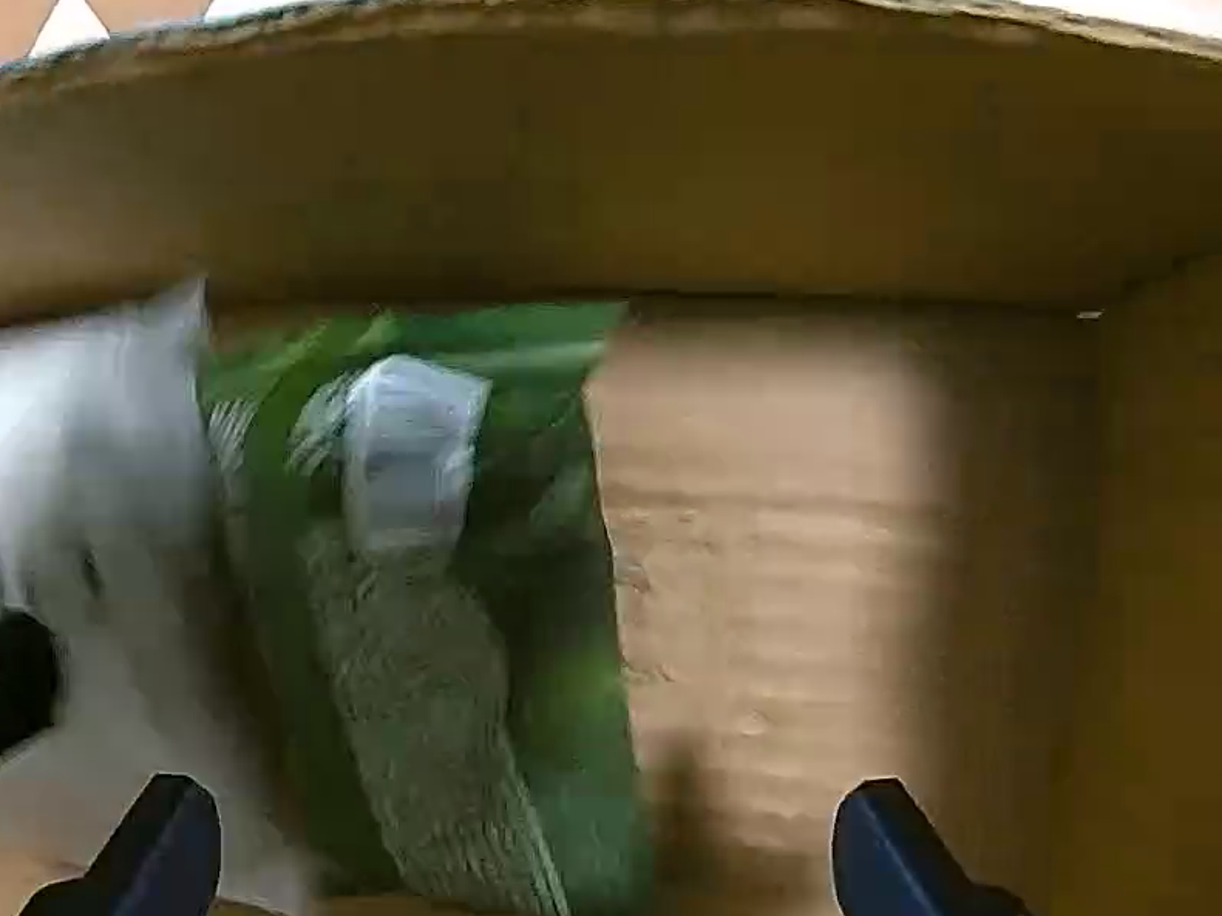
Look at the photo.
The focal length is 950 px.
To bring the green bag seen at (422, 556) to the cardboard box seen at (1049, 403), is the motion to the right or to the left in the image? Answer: right
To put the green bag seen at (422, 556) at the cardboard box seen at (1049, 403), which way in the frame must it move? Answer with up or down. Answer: up
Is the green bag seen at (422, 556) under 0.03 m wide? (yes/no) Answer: no
